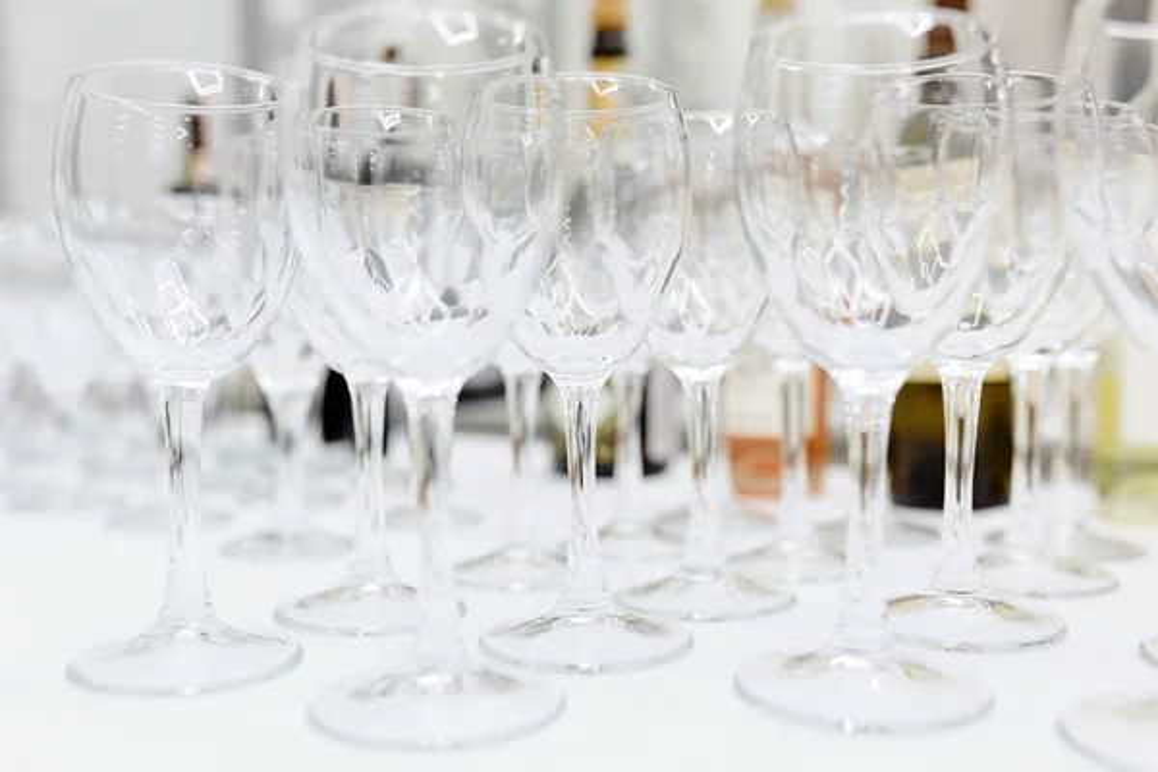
I'd like to know the distance between the wine glass stem located at (435,522) and point (1143,475). In inches, please. Tell me briefly.
Roughly 14.8 inches in a straight line.
Calculate the distance from the clear glass goblet located at (857,323) to the glass rim located at (881,20). In inches, please. Tell me briefly.
Straight line: 4.2 inches.
Quick one: depth of the clear glass goblet located at (857,323)? In inches, please. Tell me briefly.
Roughly 18.5 inches from the viewpoint.
Depth-wise, which is further back, the glass rim located at (881,20) or the glass foot on table located at (437,709)? Tell me briefly.
The glass rim, I'd say.
How far from the camera would you say the wine glass stem located at (435,522) is? In inches, please. Tell me briefly.
About 18.6 inches.
